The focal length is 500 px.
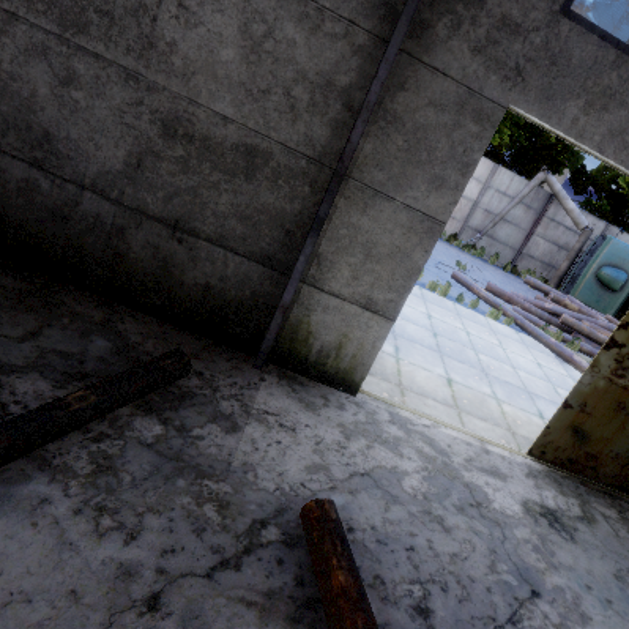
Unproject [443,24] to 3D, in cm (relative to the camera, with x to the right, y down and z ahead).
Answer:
(129, -284, 495)

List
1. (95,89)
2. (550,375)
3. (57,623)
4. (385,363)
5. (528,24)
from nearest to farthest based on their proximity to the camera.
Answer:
1. (57,623)
2. (528,24)
3. (95,89)
4. (385,363)
5. (550,375)

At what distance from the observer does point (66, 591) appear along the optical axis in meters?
3.24

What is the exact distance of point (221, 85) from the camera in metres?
5.40

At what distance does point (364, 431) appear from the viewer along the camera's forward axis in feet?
19.6

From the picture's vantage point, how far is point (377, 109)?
17.4 feet

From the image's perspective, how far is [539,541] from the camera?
17.5ft

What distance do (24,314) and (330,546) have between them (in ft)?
12.8

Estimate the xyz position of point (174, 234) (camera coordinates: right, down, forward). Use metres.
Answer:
(-1.54, -0.89, 6.03)

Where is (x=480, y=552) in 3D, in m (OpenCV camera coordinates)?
(1.68, 2.41, 4.81)

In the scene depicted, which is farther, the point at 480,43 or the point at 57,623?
the point at 480,43

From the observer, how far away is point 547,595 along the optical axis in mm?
4616

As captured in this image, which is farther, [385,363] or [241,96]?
[385,363]

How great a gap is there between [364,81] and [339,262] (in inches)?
75.7

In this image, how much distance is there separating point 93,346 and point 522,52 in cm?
527

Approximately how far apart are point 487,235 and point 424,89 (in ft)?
60.3

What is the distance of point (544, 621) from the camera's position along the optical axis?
14.1 ft

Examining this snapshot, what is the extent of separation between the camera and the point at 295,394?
6123mm

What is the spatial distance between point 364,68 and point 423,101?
2.20 ft

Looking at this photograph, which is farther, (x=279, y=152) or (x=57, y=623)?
(x=279, y=152)

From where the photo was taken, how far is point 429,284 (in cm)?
1334

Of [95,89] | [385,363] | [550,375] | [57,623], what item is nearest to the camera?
[57,623]

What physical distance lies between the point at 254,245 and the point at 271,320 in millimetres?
890
